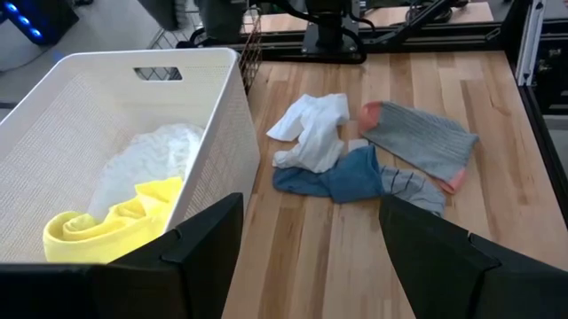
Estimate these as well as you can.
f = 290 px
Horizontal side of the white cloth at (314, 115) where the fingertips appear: left
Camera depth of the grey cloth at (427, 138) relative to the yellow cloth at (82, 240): farther.
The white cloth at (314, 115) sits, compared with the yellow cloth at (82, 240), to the right in the photo.
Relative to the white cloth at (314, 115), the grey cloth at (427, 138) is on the right in the image.
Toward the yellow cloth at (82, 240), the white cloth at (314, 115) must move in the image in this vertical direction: down.
